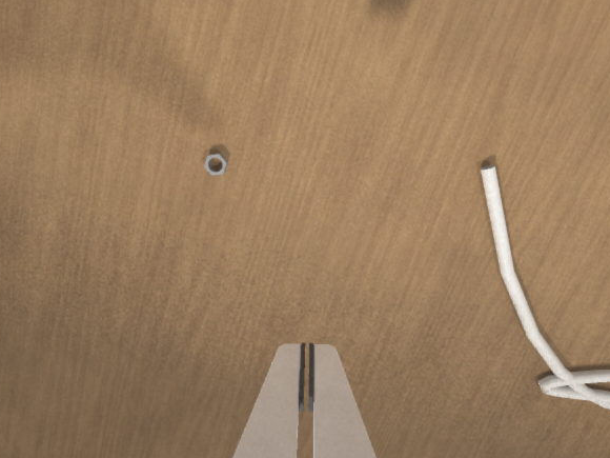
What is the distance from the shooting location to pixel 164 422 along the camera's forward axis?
0.243 m

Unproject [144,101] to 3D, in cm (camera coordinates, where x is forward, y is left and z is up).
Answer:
(19.0, 7.6, 6.0)

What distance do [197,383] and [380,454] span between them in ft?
0.401

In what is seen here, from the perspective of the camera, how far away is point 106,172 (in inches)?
7.87

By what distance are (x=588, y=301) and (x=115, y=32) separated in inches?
10.92

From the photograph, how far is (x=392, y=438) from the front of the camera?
24.6 centimetres

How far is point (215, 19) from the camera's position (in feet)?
0.591

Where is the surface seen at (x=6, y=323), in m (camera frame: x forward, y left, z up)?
(0.224, 0.165, -0.052)

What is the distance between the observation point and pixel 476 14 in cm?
17.9

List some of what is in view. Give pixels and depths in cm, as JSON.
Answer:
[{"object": "nut", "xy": [210, 168], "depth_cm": 19.6}]

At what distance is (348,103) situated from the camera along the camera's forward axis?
19.0cm

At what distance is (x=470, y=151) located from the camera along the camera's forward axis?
19.6cm

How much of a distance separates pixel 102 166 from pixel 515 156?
20.4 cm

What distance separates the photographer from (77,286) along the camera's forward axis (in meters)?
0.218
